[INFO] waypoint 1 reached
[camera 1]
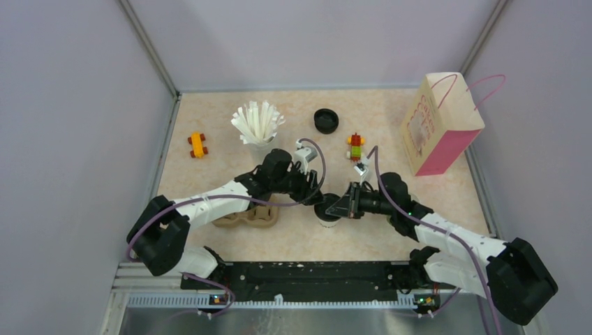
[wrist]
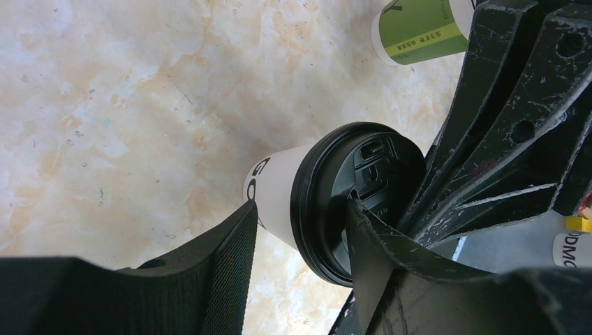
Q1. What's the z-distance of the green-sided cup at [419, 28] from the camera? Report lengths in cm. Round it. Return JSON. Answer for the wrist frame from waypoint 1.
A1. {"answer_cm": 27}

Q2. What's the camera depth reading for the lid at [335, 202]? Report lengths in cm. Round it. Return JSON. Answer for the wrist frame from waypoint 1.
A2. {"answer_cm": 14}

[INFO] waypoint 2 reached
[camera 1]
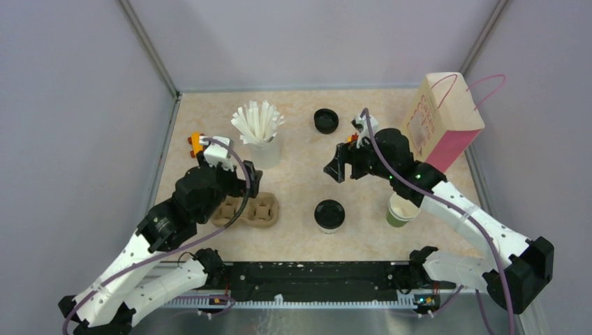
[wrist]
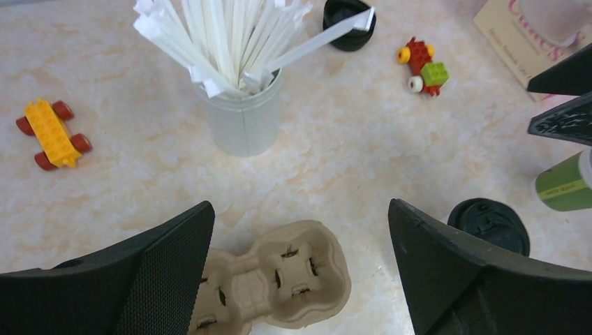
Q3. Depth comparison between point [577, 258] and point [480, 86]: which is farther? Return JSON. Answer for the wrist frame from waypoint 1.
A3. {"answer": "point [577, 258]"}

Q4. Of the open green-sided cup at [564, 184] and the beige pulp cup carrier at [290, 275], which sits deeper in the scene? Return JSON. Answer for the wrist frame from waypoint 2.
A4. {"answer": "open green-sided cup"}

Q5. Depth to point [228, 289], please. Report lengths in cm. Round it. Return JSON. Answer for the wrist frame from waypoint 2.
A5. {"answer_cm": 32}

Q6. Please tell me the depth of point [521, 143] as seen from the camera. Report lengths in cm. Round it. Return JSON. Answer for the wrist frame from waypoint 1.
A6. {"answer_cm": 12}

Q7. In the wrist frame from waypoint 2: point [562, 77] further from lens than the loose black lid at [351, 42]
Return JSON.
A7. {"answer": false}

